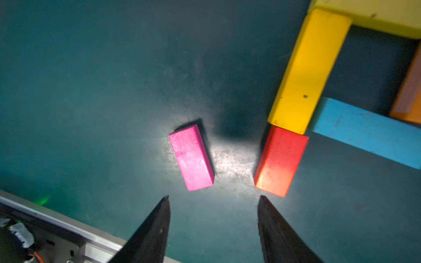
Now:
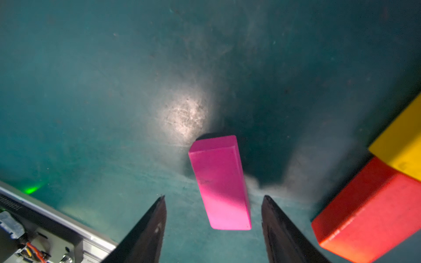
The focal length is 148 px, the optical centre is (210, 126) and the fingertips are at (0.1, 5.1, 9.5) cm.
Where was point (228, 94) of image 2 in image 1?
[189, 100]
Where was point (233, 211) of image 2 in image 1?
[201, 172]
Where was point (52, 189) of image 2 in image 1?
[67, 192]
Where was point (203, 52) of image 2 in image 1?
[174, 78]
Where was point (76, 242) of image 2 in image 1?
[81, 244]
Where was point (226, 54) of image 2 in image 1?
[185, 78]
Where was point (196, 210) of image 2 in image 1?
[178, 183]
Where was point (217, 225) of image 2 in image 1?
[192, 186]
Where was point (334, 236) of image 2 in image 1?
[261, 178]
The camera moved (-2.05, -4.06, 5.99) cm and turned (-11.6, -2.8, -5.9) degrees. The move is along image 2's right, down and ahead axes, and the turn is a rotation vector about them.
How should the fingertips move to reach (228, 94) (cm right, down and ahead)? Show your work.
Match in image 1: (189, 100)
Lens distortion: small
With the camera's turn undone = (189, 100) rotated by (11.6, 2.8, 5.9) degrees = (200, 66)
Disparity in x = 200 - 228 = -28 px
Pixels from centre = 200 - 210 = -10 px
Depth = (focal length × move right - pixels from centre × move ahead) / disparity = (148 × (-2.05) - (-10) × 5.99) / (-28) = (-303.4 - (-59.9)) / (-28) = -243.5 / (-28) = 8.7 cm
Right of the camera ≈ 1.1 cm
Down from the camera ≈ -1.7 cm
From the fingertips = (right, down, depth) - fingertips = (1.1, -1.7, 8.7) - (0.1, 5.1, 9.5) = (1.0, -6.8, -0.8) cm
Between the fingers? no
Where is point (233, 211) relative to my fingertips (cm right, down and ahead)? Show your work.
Match in image 1: (201, 172)
Lens distortion: small
With the camera's turn undone = (201, 172) rotated by (11.6, 2.8, 5.9) degrees = (205, 140)
Disparity in y = 140 - 211 = -71 px
Pixels from centre = 140 - 126 = 14 px
Depth = (focal length × move down - pixels from centre × move ahead) / disparity = (148 × (-4.06) - 14 × 5.99) / (-71) = (-600.88 - 83.86) / (-71) = -684.74 / (-71) = 9.6 cm
Right of the camera ≈ 1.5 cm
Down from the camera ≈ 5.2 cm
From the fingertips = (right, down, depth) - fingertips = (1.5, 5.2, 9.6) - (0.1, 5.1, 9.5) = (1.4, 0.1, 0.1) cm
Between the fingers? yes
